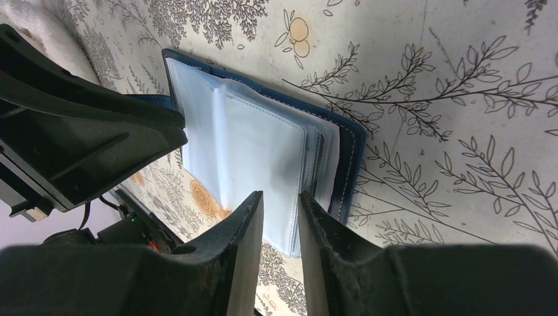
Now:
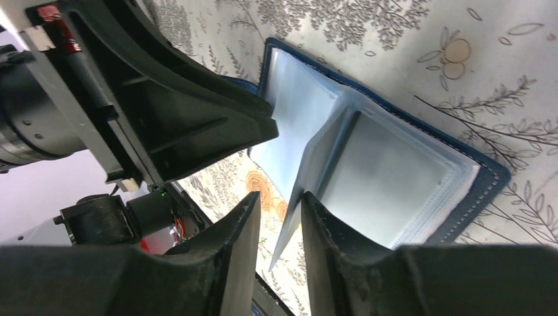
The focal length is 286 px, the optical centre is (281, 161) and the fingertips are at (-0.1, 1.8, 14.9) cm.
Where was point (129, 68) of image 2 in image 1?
[3, 100]
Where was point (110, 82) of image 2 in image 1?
out of view
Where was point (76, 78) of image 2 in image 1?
out of view
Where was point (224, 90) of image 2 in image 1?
[121, 107]
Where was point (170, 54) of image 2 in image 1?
[64, 83]
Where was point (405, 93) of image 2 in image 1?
[275, 79]
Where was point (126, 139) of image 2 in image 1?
[19, 170]
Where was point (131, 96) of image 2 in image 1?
[15, 128]
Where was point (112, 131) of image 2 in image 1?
[2, 165]
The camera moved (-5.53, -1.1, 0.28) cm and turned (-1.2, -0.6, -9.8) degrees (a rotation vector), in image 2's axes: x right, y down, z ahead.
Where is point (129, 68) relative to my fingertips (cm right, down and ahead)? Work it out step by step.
Same point in image 1: (3, 100)
Lens distortion: small
Without the rotation = (3, 100) rotated by (1.2, 0.6, 9.8) degrees = (22, 48)
Shift in x = 22 - 129 = -107 px
Pixels from centre = 22 - 281 = -259 px
Depth = (focal length · move right - pixels from centre · move ahead) / shift = (286 · (-5.53) - (-259) · 0.28) / (-107) = (-1581.58 - (-72.52)) / (-107) = -1509.06 / (-107) = 14.1 cm
Right of the camera = (x - centre x) · depth / focal length = (129 - 281) · 14.1 / 286 = -7.5 cm
Down from the camera = (y - centre y) · depth / focal length = (68 - 161) · 14.1 / 286 = -4.6 cm
From the fingertips = (right, down, depth) - fingertips = (-7.5, -4.6, 14.1) - (-0.1, 1.8, 14.9) = (-7.4, -6.4, -0.8) cm
Would the fingertips close on that exact spot? no
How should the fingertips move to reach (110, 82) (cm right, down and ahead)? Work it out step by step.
Same point in image 1: out of view, so can't triangulate
Depth by eye ≈ 13.3 cm
Right of the camera ≈ -8.1 cm
Down from the camera ≈ -3.7 cm
From the fingertips = (right, down, depth) - fingertips = (-8.1, -3.7, 13.3) - (-0.1, 1.8, 14.9) = (-8.0, -5.5, -1.6) cm
Would the fingertips close on that exact spot? no
